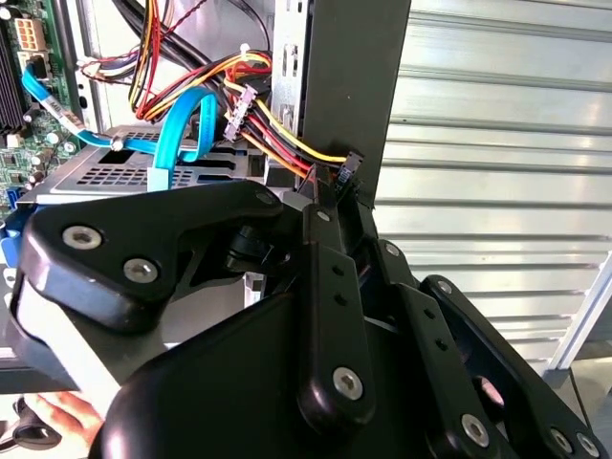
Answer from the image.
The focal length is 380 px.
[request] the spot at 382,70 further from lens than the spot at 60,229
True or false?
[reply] true
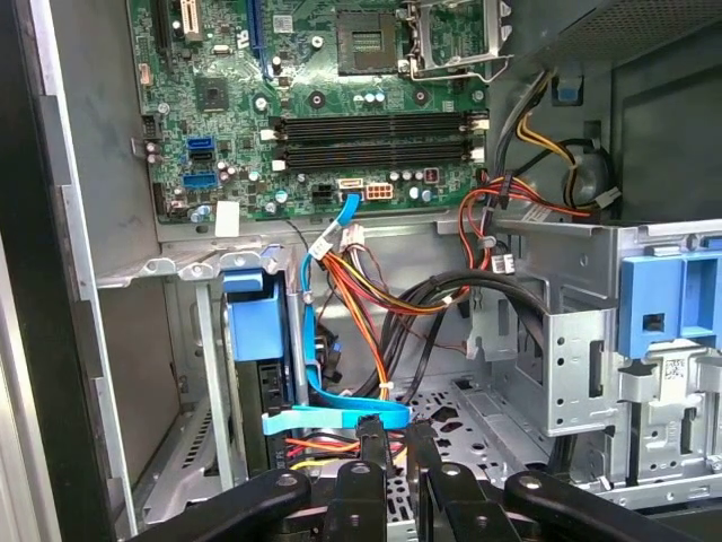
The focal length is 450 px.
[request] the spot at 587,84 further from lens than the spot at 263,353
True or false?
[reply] true
